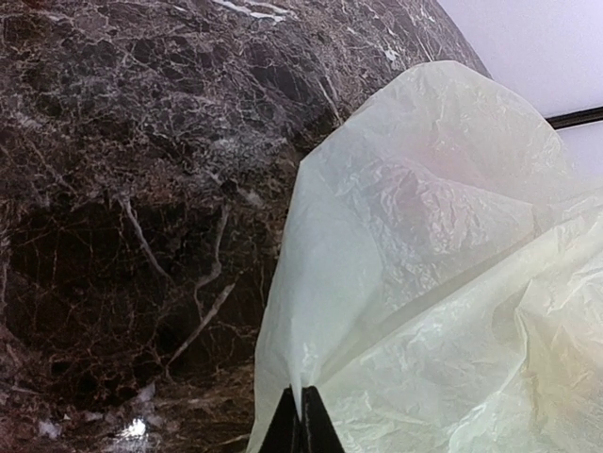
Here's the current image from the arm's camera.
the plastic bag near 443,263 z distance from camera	19.0 cm
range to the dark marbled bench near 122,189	11.1 cm
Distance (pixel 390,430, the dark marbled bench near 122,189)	17.8 cm
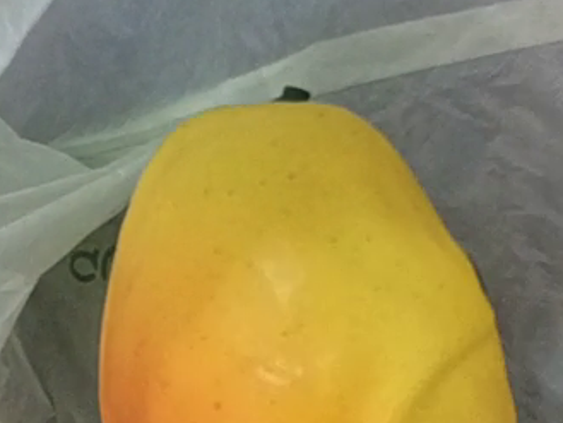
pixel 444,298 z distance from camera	6.7 cm
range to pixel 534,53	11.4 cm
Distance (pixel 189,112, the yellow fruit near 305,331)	9.2 cm
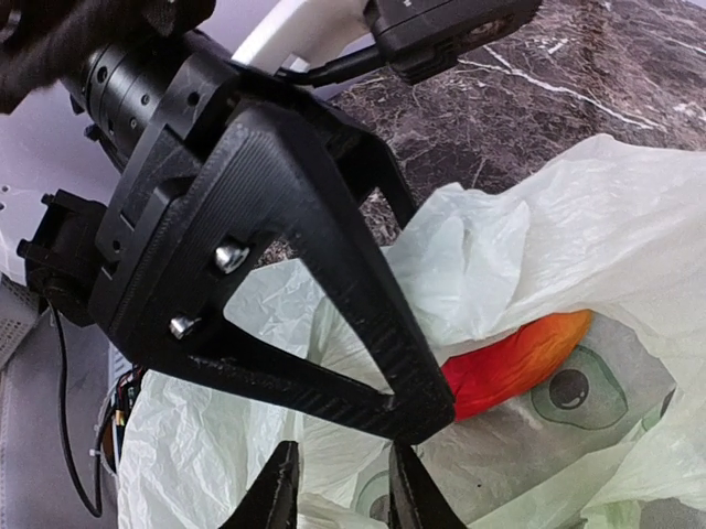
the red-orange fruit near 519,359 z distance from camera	15.8 cm
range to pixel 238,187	6.2 cm
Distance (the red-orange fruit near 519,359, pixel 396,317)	11.5 cm
